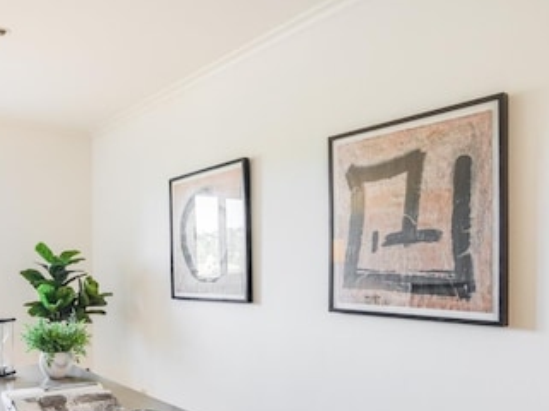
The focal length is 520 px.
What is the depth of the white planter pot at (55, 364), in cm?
212.3
